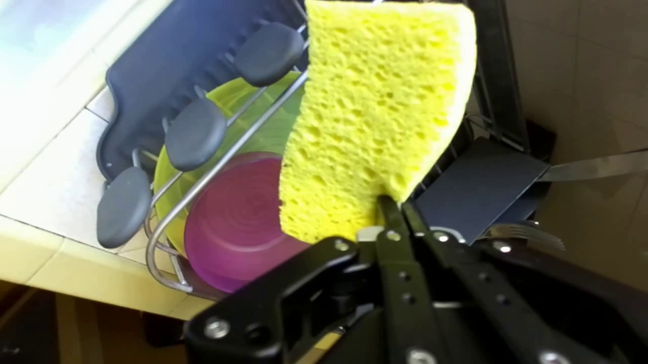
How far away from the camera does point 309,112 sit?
0.533 ft

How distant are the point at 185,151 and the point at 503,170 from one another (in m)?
0.37

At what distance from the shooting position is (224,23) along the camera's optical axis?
0.905ft

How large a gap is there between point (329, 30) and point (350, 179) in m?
0.06

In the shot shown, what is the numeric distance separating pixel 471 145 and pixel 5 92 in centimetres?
48.3

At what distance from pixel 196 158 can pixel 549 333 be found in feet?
0.55

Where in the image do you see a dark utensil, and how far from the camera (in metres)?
[476, 187], 0.450 metres

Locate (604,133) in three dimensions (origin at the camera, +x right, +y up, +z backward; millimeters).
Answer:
(366, 66, -490)

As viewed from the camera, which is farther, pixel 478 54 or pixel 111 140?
pixel 478 54

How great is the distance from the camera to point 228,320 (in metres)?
0.09

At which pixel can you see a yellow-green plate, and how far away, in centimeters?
(166, 177), 25.6 centimeters

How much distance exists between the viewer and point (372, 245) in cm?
13.2

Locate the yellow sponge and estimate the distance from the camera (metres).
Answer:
(374,116), 0.150 metres

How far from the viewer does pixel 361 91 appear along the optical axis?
0.485ft

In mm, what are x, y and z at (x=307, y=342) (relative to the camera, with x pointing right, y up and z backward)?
(-6, -46, -108)

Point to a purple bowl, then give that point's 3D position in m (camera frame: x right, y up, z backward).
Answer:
(238, 217), at (-0.076, -0.029, -0.317)

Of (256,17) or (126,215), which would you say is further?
(256,17)

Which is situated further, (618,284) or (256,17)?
(256,17)

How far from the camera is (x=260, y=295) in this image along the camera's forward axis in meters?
0.10

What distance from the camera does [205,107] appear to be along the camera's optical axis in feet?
0.70

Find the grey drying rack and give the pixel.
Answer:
(146,76)

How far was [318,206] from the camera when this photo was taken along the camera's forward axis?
0.587 feet
